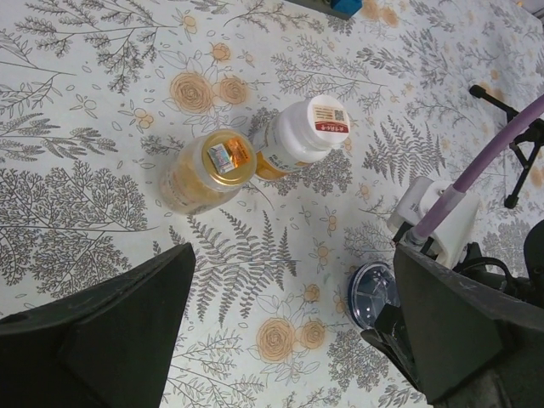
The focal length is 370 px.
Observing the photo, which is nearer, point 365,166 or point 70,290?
point 70,290

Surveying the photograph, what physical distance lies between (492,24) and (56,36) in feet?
2.253

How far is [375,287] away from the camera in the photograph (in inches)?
14.86

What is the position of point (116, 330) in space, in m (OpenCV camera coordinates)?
(-0.037, 0.031, 0.090)

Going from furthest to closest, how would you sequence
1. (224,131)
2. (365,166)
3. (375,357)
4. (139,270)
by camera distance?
(365,166), (375,357), (224,131), (139,270)

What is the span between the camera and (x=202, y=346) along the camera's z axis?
30.4 cm

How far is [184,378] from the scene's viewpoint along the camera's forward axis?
29.4 centimetres

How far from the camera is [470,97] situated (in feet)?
1.828

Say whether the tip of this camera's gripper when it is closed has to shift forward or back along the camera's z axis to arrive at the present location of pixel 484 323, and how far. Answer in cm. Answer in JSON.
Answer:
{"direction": "back", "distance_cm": 7.3}

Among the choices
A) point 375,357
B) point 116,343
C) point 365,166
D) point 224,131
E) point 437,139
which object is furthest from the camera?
point 437,139

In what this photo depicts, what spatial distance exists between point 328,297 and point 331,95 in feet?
0.740

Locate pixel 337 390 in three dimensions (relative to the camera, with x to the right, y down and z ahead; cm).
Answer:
(6.6, 18.6, 35.7)

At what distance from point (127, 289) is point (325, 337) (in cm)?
29.8

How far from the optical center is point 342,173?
0.406 m

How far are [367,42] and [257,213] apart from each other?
0.281 meters

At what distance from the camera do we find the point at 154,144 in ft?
1.031

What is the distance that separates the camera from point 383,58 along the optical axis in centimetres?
47.3

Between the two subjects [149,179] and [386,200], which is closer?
[149,179]

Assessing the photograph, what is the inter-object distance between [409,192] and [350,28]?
0.303 metres

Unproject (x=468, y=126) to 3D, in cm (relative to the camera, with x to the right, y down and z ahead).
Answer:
(30.3, -12.0, 54.0)

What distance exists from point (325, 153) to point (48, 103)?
212mm

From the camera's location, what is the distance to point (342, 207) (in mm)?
398

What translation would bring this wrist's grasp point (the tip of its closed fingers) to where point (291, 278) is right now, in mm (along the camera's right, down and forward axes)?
(11, 52, 205)

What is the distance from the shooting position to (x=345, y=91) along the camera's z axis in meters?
0.429

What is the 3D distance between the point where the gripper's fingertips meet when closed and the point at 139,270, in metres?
0.060

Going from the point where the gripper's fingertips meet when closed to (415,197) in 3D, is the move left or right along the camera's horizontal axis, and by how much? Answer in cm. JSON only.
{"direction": "right", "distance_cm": 8.5}

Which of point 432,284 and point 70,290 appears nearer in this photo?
point 432,284
